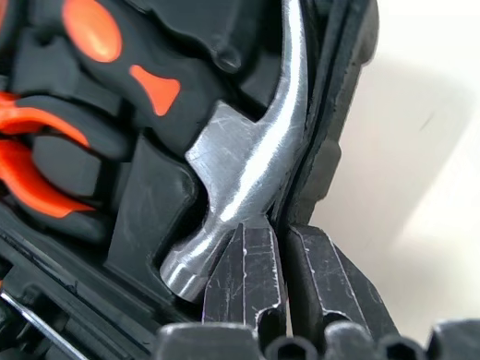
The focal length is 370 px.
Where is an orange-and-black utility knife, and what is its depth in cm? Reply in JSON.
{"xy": [174, 88], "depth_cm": 9.0}
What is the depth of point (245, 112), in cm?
8.9
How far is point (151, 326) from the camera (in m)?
0.098
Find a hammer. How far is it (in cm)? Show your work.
Pixel: (242, 157)
Edge pixels: (165, 282), (306, 55)
Size in pixels = sqrt((306 - 165)^2 + (282 - 55)^2) = 267 px
True size ≈ 6.6 cm
Depth = focal length * true size / size in pixels = 370 * 6.6 / 267 = 9.1 cm
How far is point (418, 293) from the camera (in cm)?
13.4
